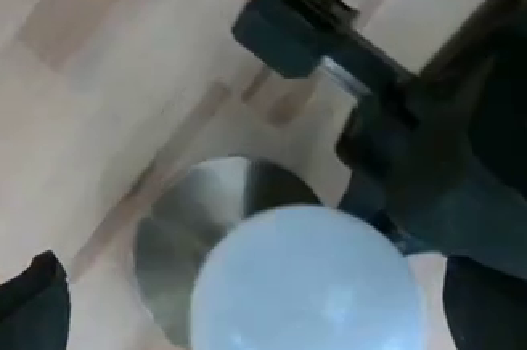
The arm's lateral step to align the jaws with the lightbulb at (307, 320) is 1.6 cm right.
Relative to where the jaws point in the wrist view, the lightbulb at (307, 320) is 2.6 cm down.
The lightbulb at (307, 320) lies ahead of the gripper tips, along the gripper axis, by 2.4 cm.
